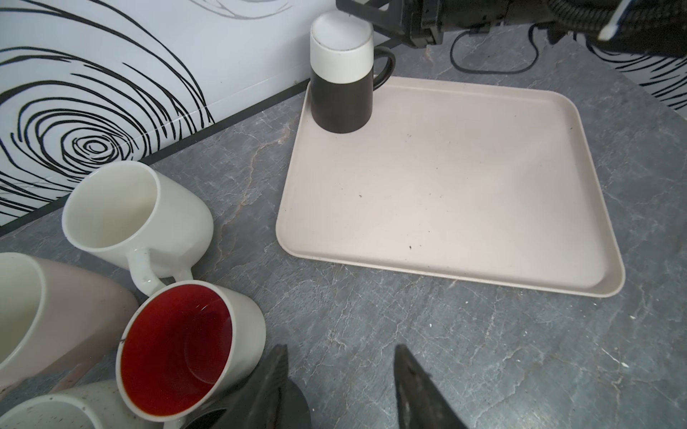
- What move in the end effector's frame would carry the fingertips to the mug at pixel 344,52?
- Go 0.3 in to the right, 4.7 in up and 9.0 in forward.
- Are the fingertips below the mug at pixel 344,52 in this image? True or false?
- True.
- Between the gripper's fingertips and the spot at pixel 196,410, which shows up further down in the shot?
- The spot at pixel 196,410 is further down in the shot.
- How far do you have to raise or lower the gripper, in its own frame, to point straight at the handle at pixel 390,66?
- Move 4.5 in up.
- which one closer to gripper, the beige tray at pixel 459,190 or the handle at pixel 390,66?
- That would be the beige tray.
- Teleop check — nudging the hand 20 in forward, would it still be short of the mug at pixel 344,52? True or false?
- False
